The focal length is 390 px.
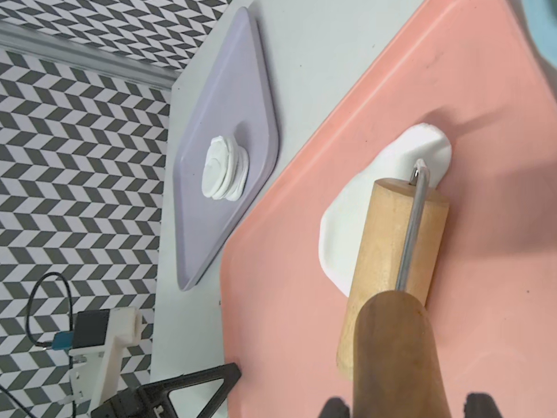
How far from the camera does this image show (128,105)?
2.733 feet

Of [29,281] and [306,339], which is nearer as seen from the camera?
[306,339]

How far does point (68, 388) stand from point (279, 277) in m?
0.589

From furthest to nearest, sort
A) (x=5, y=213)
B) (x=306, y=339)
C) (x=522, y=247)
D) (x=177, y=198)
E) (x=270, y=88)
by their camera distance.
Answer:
(x=5, y=213), (x=177, y=198), (x=270, y=88), (x=306, y=339), (x=522, y=247)

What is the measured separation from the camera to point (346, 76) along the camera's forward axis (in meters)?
0.293

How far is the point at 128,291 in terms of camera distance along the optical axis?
82.1 cm

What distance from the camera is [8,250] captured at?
0.749 m

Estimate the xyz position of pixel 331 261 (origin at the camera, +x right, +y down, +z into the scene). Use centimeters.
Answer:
(3.8, 3.3, 26.2)

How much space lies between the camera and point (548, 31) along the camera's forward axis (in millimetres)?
72

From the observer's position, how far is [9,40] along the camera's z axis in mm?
752

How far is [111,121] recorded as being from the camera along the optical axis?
2.693 feet

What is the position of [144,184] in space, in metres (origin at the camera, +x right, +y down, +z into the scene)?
(-0.244, -0.046, 0.840)

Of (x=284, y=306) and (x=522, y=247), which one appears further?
(x=284, y=306)

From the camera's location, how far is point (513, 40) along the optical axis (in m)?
0.160

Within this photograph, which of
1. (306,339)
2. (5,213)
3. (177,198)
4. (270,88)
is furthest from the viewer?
(5,213)

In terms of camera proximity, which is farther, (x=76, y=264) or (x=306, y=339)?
(x=76, y=264)

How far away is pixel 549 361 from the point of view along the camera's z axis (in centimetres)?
13.8

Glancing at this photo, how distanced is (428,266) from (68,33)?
2.522ft

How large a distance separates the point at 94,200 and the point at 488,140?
2.490 ft

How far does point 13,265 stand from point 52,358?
6.11 inches

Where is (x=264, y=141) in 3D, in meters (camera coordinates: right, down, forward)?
(-0.009, -0.063, 0.403)

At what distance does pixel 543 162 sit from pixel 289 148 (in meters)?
0.244

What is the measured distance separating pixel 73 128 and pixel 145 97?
13.1 cm
